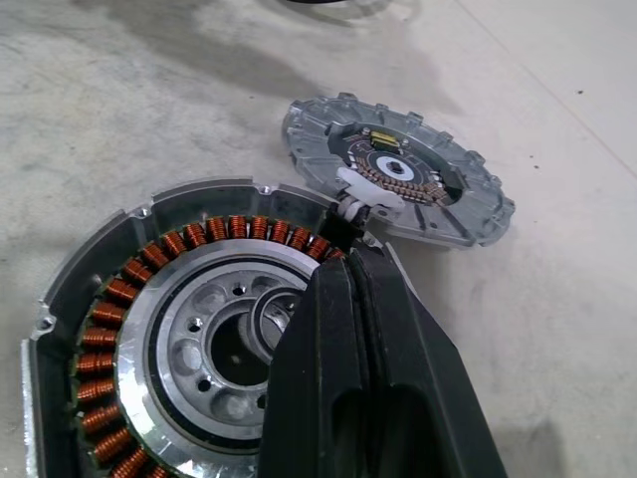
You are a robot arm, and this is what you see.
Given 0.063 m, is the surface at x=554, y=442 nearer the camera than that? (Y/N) N
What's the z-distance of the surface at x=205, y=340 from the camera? 0.094 m from the camera.
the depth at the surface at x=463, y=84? About 0.221 m from the camera.
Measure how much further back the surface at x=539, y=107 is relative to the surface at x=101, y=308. About 0.133 m.
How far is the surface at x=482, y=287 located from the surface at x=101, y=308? Straight line: 0.124 m.
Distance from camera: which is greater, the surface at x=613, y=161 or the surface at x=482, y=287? The surface at x=613, y=161, I'd say.
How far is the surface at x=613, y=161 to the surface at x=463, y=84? Around 0.091 m.
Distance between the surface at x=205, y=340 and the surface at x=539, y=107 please It's about 0.229 m.
